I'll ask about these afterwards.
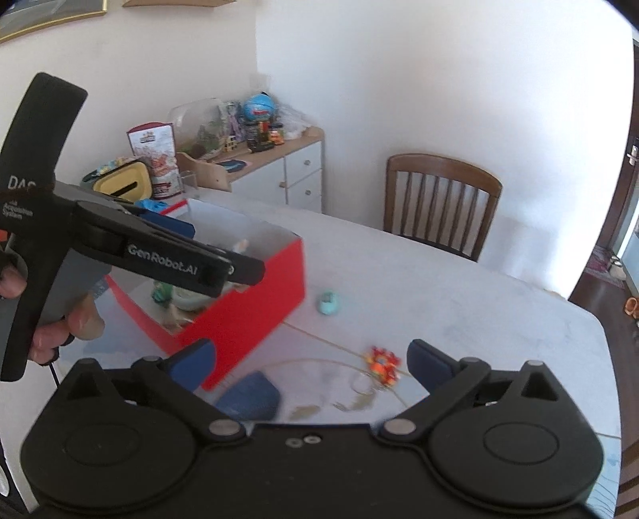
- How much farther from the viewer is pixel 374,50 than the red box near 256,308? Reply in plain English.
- by 21.1 inches
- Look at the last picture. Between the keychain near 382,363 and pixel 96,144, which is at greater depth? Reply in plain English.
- The more distant is pixel 96,144.
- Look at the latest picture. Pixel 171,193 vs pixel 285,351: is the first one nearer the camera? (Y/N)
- N
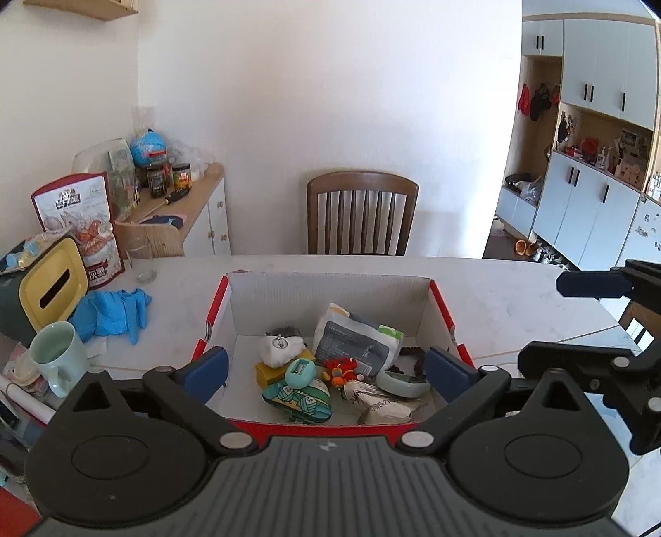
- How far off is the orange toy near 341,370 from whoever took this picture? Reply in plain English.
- Looks like 13.8 inches.
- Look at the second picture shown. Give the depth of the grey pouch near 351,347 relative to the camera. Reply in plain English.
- Its depth is about 14.6 inches.
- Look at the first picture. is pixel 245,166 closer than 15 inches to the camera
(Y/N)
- N
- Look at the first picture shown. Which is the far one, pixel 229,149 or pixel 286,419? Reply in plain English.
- Pixel 229,149 is deeper.
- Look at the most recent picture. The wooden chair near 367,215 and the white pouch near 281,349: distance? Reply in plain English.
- Looks like 39.2 inches.
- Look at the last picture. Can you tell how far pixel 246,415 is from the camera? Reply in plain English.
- 13.1 inches from the camera.
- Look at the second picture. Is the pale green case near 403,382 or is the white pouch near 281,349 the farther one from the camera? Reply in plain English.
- Farther: the white pouch
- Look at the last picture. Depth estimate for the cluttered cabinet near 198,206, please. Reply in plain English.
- 32.2 inches, roughly.
